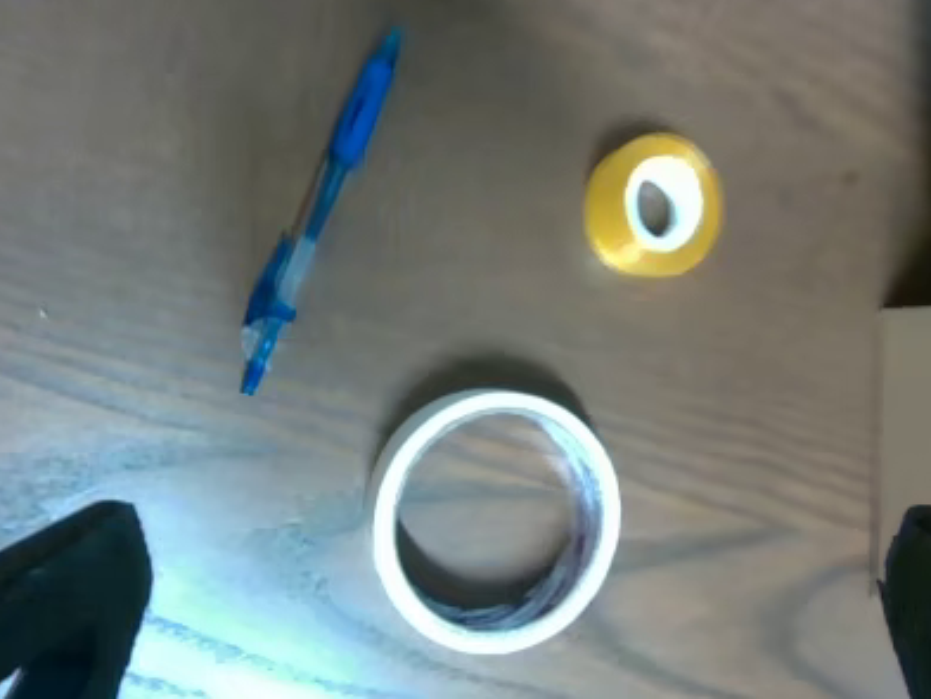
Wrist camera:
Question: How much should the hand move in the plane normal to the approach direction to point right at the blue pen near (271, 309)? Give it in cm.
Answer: left by 8.2, down by 5.6

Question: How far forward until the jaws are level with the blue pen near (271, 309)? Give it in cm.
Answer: 16.2

